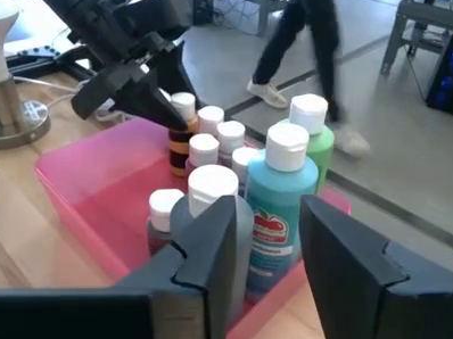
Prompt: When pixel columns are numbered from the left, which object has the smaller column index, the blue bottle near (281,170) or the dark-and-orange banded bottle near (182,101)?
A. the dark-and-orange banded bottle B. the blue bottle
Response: A. the dark-and-orange banded bottle

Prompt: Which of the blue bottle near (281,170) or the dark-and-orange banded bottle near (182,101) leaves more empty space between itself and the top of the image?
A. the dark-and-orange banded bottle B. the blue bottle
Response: B. the blue bottle

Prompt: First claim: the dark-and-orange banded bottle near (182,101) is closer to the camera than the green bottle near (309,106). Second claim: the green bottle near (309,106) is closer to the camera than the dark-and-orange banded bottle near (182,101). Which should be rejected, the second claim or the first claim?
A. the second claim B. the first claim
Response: B. the first claim

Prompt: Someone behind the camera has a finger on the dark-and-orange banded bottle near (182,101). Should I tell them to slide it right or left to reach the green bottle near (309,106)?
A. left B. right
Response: B. right

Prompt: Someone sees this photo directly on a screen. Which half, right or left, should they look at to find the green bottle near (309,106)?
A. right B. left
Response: A. right

